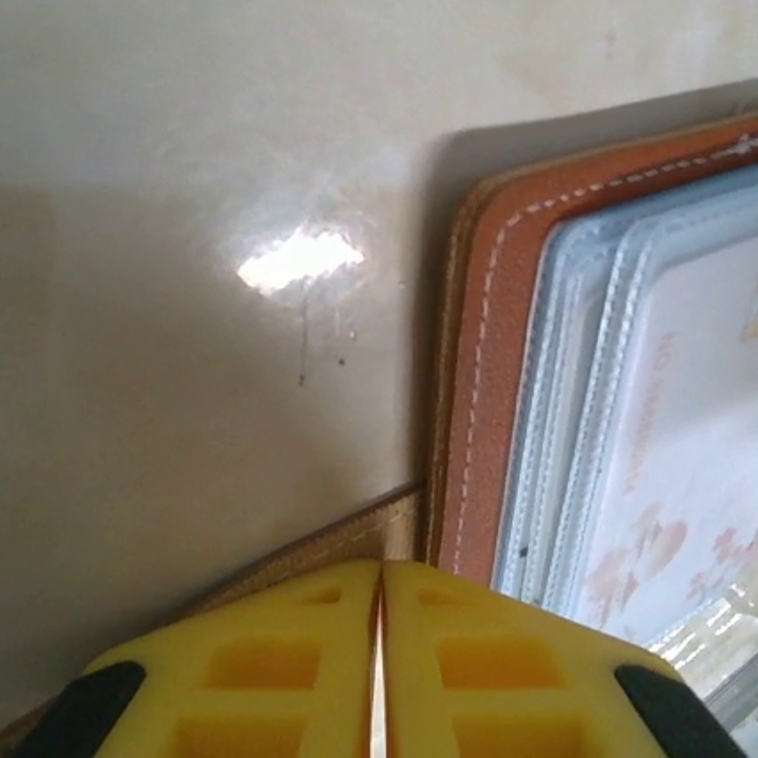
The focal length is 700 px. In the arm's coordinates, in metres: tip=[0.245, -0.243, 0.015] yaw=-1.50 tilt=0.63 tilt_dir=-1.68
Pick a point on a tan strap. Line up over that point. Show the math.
Tan strap: at (331, 541)
Going straight down, the gripper lands at: (370, 582)
Gap right in the picture ≈ -0.006 m
Gap up in the picture ≈ 0.013 m
Picture right, in the arm's axes = (cos(yaw), sin(yaw)) = (cos(-1.50), sin(-1.50)) = (0.071, -0.997)
Picture up, in the arm's axes = (-sin(yaw), cos(yaw)) = (0.997, 0.071)
Move = gap right * picture right + gap up * picture up = -0.006 * (0.071, -0.997) + 0.013 * (0.997, 0.071) = (0.013, 0.007) m
Goal = tip + move = (0.245, -0.243) + (0.013, 0.007) = (0.258, -0.236) m
Length of the move = sqrt(0.013^2 + 0.007^2) = 0.015 m
Lined up before the move (within 0.02 m)? 0.015 < 0.02, so yes
